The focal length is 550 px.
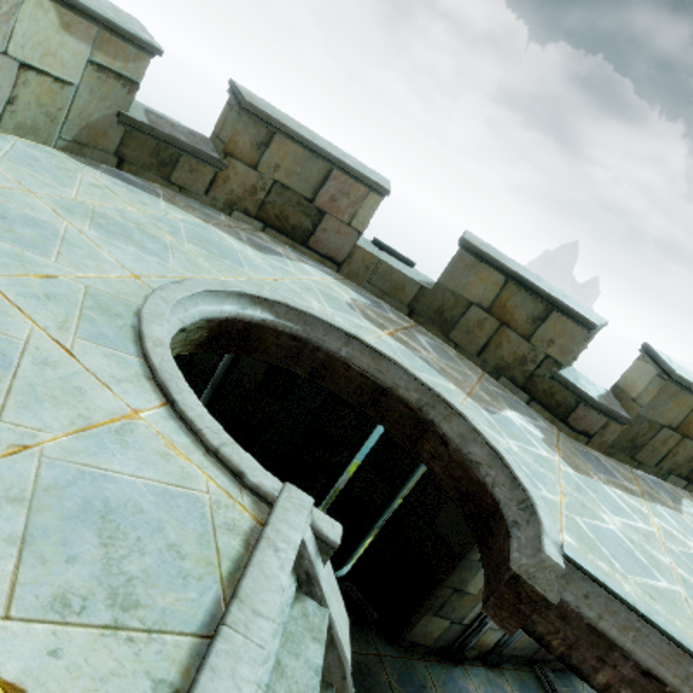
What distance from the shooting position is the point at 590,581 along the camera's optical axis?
12.8 ft

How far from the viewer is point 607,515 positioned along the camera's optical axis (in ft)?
18.2

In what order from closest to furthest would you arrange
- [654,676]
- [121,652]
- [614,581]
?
[121,652] → [654,676] → [614,581]

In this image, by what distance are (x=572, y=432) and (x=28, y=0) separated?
7.71 metres

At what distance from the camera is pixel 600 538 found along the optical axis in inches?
192

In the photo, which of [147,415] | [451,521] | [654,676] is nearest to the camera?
[147,415]

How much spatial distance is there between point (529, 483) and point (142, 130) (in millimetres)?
5624

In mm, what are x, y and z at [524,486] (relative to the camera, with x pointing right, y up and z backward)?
(1522, -1205, -4770)

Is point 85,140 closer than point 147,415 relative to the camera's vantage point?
No

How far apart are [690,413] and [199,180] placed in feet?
24.8

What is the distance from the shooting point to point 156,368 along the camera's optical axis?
3.05m

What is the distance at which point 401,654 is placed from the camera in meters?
8.86

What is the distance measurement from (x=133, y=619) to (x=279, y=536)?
72 centimetres

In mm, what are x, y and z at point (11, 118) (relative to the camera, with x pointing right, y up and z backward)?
(-3239, 2197, -5280)

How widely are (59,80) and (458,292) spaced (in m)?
5.63

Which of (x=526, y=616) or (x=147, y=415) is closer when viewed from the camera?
(x=147, y=415)

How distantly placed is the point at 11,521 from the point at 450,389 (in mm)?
5069

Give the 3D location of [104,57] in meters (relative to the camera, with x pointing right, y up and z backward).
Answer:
(-2.48, 2.95, -5.64)

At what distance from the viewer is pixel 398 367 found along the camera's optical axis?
5895mm

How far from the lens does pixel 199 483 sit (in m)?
2.52

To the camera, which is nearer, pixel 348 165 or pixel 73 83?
pixel 73 83

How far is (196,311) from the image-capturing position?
4501mm

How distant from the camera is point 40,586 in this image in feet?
5.52
